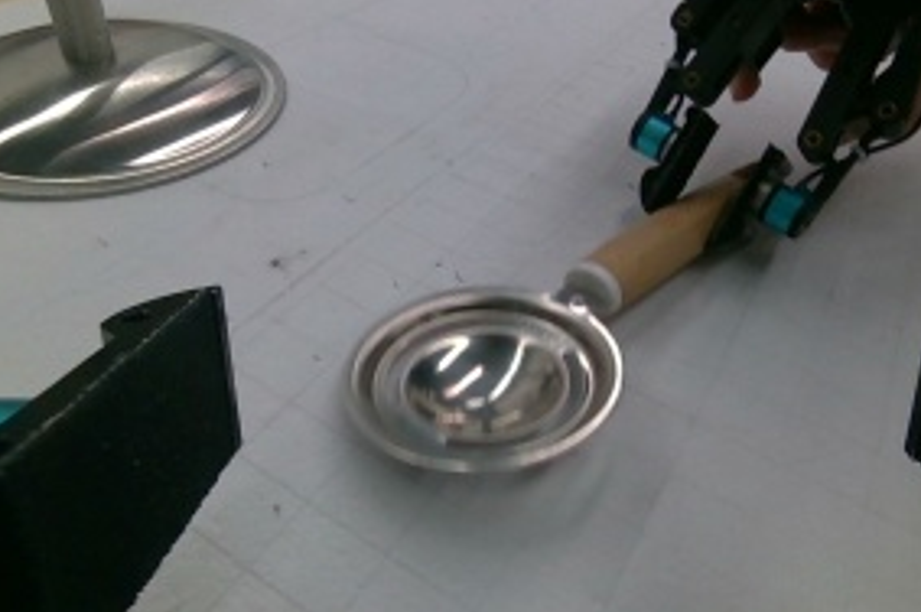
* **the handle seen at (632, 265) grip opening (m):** 0.02
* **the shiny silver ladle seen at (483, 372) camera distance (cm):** 20
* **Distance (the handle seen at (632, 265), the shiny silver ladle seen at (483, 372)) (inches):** 2
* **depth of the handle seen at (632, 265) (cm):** 22
